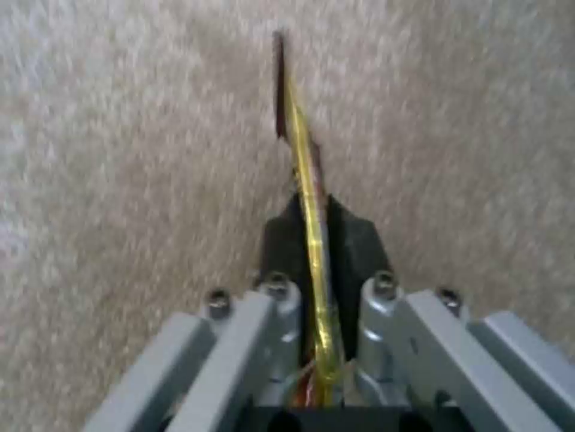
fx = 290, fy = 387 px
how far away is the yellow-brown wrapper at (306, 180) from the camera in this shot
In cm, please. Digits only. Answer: 12.4
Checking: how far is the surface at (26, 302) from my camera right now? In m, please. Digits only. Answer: 0.113
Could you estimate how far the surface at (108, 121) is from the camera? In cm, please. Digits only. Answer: 13.5
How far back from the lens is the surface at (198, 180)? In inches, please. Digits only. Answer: 5.3
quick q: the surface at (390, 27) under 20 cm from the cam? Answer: Yes.
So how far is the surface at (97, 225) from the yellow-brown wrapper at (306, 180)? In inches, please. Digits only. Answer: 3.5
